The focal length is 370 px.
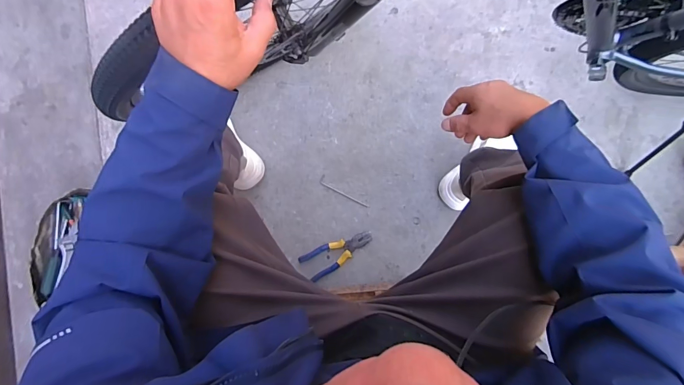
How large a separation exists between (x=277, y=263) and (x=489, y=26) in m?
0.89

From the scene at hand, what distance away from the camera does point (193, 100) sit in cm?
35.4

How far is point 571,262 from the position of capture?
0.40 metres

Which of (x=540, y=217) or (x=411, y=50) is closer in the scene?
(x=540, y=217)

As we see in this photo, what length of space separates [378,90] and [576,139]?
2.078ft

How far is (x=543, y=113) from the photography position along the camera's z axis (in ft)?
1.45

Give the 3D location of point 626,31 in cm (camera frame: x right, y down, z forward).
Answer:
(50.7, -28.6, 66.6)

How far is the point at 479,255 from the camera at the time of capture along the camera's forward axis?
0.51m

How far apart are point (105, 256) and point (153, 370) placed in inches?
4.84

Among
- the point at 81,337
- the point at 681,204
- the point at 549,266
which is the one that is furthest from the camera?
the point at 681,204

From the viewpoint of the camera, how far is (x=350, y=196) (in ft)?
3.17

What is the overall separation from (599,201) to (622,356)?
156mm

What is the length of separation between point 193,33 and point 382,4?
2.655ft

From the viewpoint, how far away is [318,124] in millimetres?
979

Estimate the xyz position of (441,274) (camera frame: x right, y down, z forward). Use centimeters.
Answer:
(14.1, 11.6, 53.0)

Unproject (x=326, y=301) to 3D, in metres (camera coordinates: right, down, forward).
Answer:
(-0.022, 0.157, 0.536)

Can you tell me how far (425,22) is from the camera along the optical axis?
102.1 centimetres

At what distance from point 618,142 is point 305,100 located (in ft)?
2.75

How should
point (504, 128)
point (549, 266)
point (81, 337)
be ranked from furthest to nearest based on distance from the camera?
point (504, 128), point (549, 266), point (81, 337)

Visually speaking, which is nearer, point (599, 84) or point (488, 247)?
point (488, 247)

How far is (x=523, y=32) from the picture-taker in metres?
1.03

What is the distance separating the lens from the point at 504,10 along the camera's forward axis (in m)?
1.03

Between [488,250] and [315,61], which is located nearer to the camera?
[488,250]
